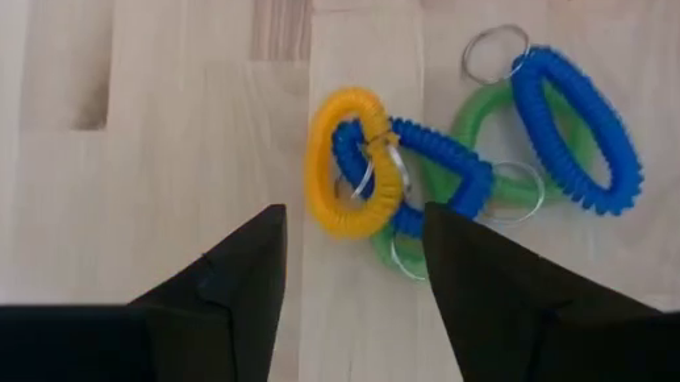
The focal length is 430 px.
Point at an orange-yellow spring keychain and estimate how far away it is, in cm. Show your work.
Position in the image: (349, 223)
Edge pixels: (342, 90), (360, 238)
Size in pixels = √((360 − 342)² + (238 − 90)²) = 149 px
True size ≈ 5.5 cm
Depth = focal length × true size / size in pixels = 430 × 5.5 / 149 = 15.9 cm
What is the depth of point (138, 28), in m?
0.189
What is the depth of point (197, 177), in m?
0.180
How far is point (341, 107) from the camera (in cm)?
16.1
